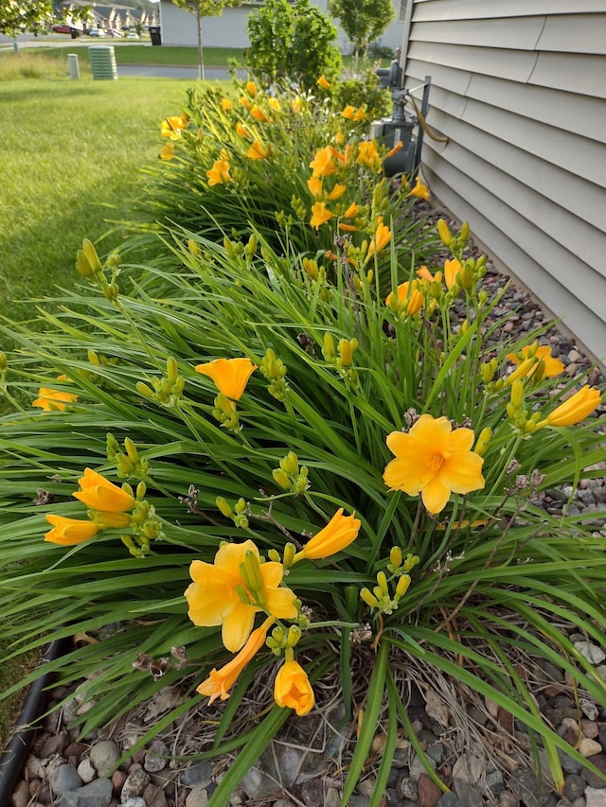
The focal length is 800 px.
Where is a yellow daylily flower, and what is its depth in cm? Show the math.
Position in the image: (233, 591)
Edge pixels: (185, 593), (294, 593)
Size in the image = 294 - 185 = 109 px
True size ≈ 7.2 cm
Depth = focal length * true size / size in the image = 800 * 7.2 / 109 = 52.8 cm
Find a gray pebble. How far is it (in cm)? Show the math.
Position in the image: (89, 795)
Edge pixels: (59, 803), (111, 789)
Size in the image = sqrt((111 - 59)^2 + (803 - 789)^2) = 54 px
True size ≈ 4.2 cm
Depth = focal length * true size / size in the image = 800 * 4.2 / 54 = 62.2 cm
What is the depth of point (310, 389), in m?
0.736
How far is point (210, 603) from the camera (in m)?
0.536
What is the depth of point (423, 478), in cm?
55.8
